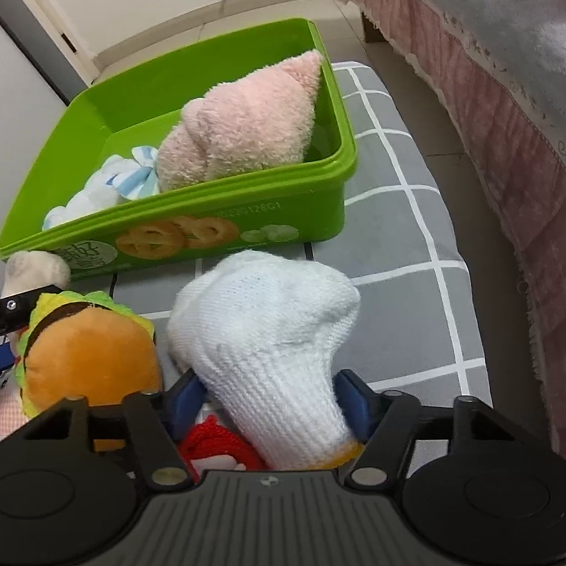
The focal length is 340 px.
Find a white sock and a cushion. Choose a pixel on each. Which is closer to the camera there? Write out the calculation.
White sock: at (266, 345), depth ≈ 12.6 cm
Cushion: at (403, 235), depth ≈ 18.2 cm
Comparison: 12.6 < 18.2
Answer: white sock
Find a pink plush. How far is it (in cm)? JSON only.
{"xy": [243, 135], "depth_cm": 15.4}
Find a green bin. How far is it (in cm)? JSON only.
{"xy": [193, 222], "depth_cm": 17.6}
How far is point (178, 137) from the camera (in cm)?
16.8
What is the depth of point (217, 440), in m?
0.127
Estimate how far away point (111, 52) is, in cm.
121.2
